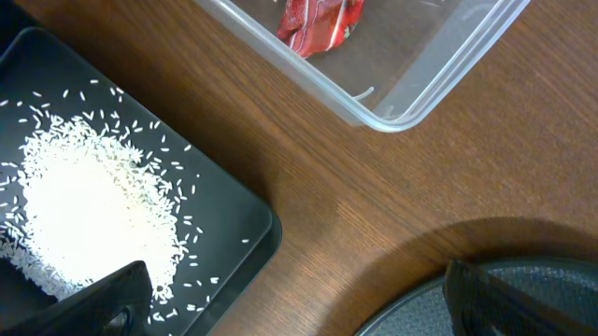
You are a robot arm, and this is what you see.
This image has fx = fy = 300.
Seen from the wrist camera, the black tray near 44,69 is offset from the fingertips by 20.1cm to the left.
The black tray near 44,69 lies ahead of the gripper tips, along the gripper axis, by 17.5cm.
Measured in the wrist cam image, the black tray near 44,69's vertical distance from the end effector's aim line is 3.9cm up.
